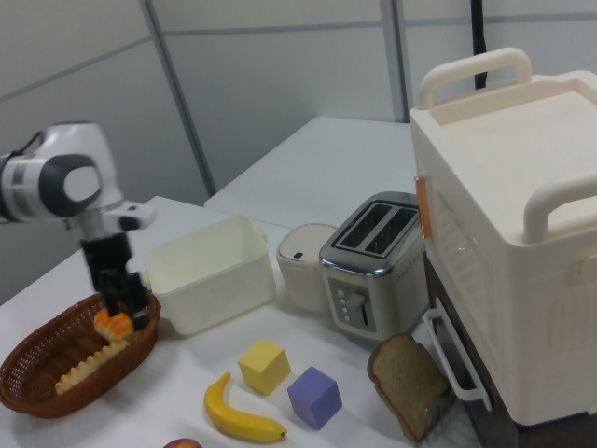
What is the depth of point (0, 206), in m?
0.795
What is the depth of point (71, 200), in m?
0.793
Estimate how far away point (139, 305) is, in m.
0.914
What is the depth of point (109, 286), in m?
0.932
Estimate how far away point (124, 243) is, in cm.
92.6
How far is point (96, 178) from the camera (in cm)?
84.1
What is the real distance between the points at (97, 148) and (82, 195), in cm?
9.2
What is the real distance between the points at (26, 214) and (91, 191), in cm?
9.2
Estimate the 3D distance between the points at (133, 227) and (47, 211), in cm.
14.3
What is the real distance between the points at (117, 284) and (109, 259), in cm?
4.5
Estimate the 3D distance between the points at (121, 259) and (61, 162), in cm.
19.8
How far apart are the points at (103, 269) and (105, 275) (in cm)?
4.3
